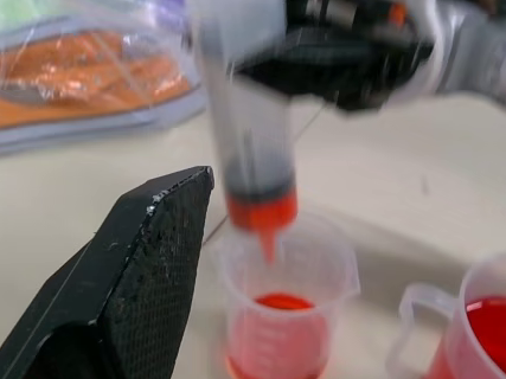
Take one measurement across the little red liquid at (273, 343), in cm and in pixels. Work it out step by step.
True size ≈ 5.7 cm
Endpoints: (230, 338), (326, 350)
Apparent size = √((326 - 230)² + (350 - 338)²) = 97 px
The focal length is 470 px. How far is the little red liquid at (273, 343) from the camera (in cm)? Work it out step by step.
Distance = focal length · true size / apparent size = 470 · 5.7 / 97 = 27.6 cm
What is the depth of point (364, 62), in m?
0.201
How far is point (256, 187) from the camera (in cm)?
21.7
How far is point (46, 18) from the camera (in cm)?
42.6
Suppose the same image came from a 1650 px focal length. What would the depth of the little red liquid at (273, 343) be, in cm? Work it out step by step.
Distance = focal length · true size / apparent size = 1650 · 5.7 / 97 = 97.0 cm
